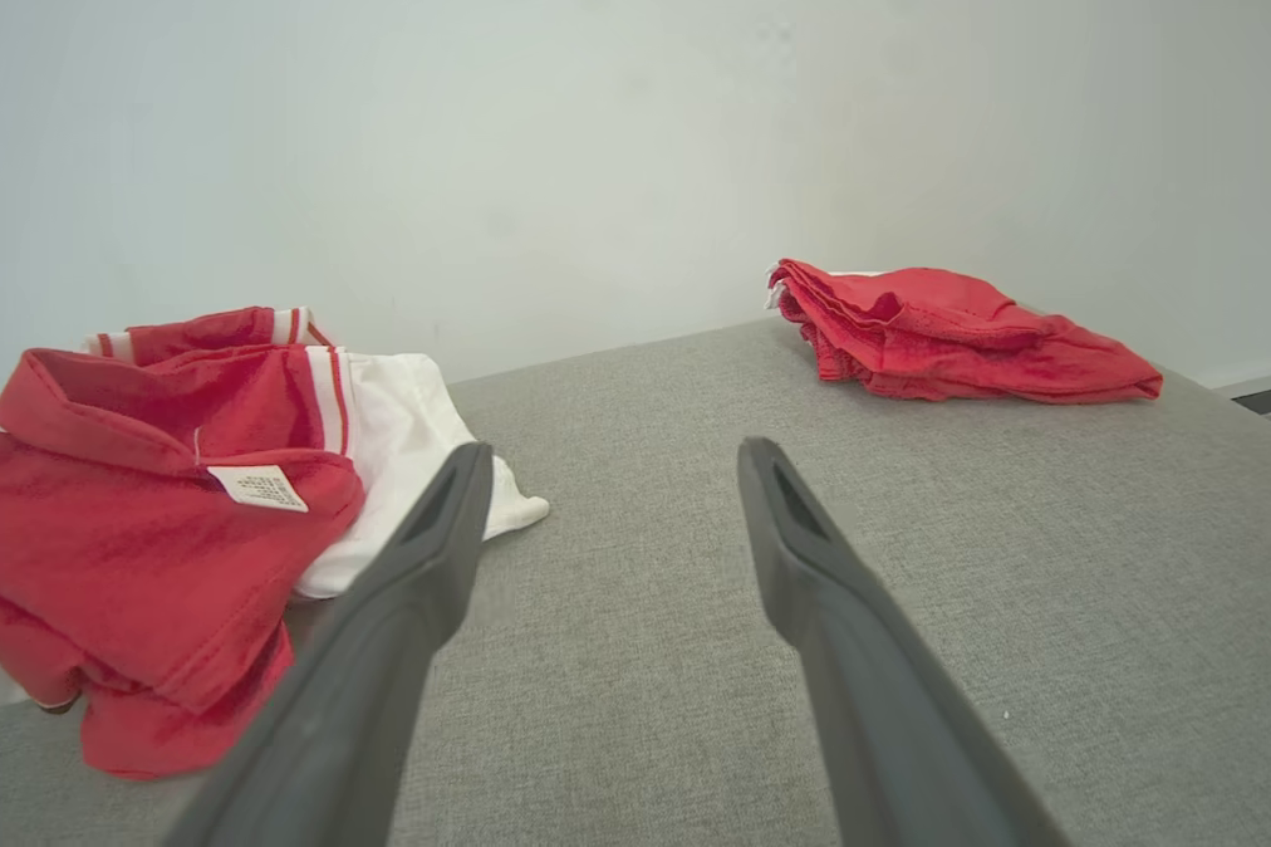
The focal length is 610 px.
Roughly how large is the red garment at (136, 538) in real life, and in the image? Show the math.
Actual size ≈ 16.7 cm
Edge pixels: (19, 682), (293, 347)
Apparent size = √((293 − 19)² + (682 − 347)²) = 433 px
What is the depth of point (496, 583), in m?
0.263
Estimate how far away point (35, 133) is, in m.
0.506
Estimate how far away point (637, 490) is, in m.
0.301
